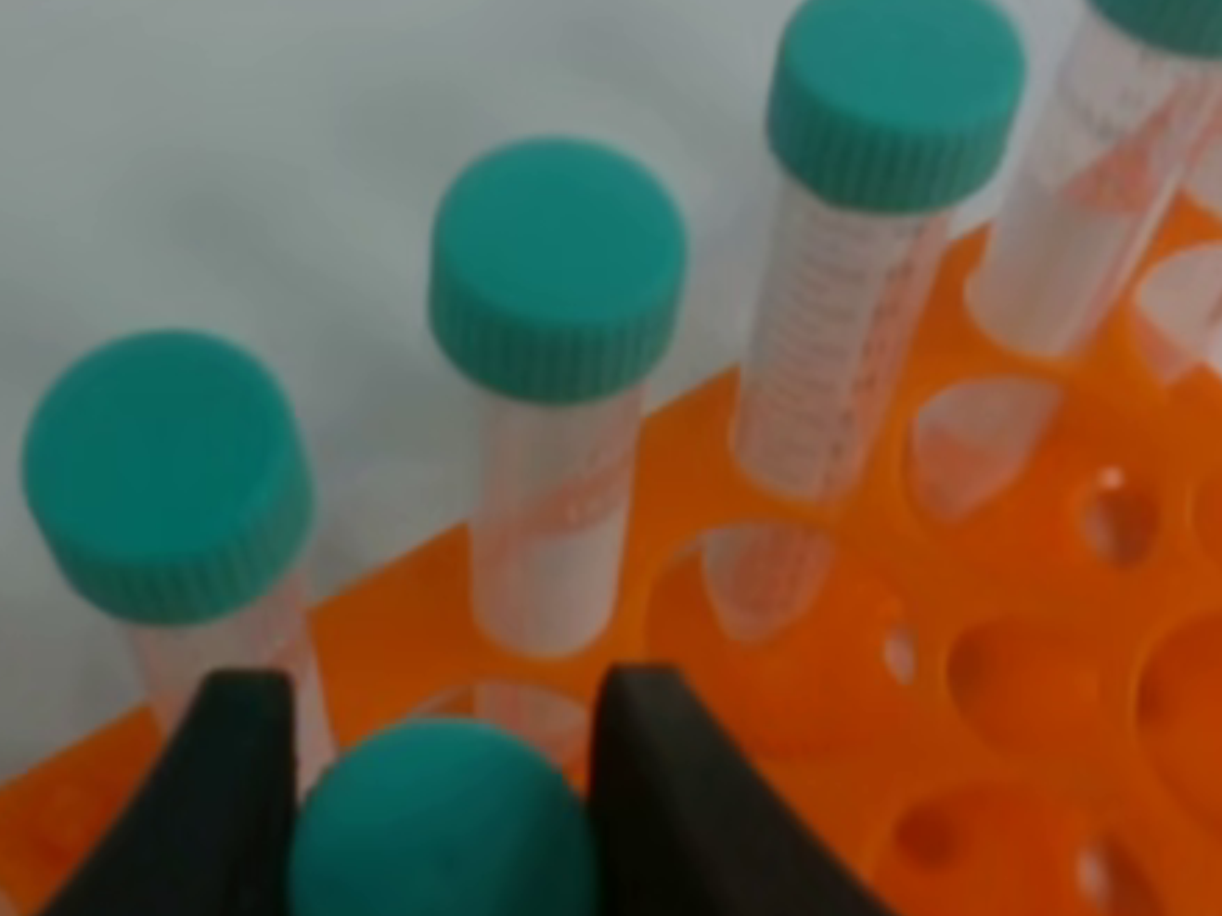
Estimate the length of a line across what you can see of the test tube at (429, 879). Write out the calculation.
Physical span ≈ 1.9 cm
Endpoints: (288, 879), (597, 879)
Span in the image = 597 - 288 = 309 px
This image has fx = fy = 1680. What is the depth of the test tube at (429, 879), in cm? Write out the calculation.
Depth = focal length * physical span / span in the image = 1680 * 1.9 / 309 = 10.3 cm
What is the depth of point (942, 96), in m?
0.14
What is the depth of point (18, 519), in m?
0.26
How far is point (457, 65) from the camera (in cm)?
30.8
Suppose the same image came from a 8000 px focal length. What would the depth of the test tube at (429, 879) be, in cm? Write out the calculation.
Depth = focal length * physical span / span in the image = 8000 * 1.9 / 309 = 49.2 cm
